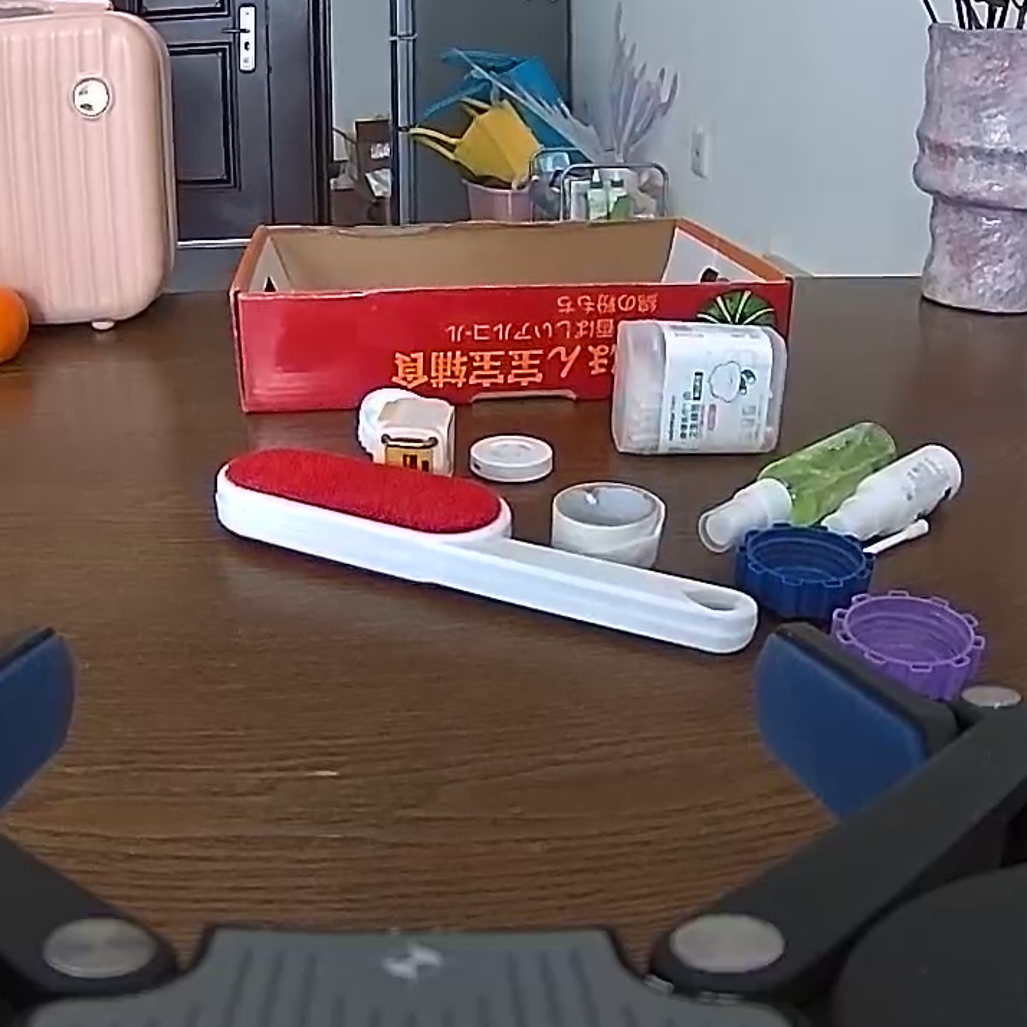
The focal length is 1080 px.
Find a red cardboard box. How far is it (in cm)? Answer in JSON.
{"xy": [511, 348], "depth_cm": 60.7}
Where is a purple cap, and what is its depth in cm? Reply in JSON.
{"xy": [909, 639], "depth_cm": 33.1}
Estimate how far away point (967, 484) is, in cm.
49.0
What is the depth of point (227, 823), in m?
0.282
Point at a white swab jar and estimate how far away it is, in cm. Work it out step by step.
Location: (698, 391)
Edge pixels: (696, 454), (701, 322)
Size in pixels = sqrt((701 - 696)**2 + (454 - 322)**2) = 132 px
Physical size ~ 6.7 cm
Depth = focal length * physical size / size in pixels = 1080 * 6.7 / 132 = 54.8 cm
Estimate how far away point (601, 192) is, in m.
2.227
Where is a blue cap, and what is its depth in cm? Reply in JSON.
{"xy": [806, 567], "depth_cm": 39.8}
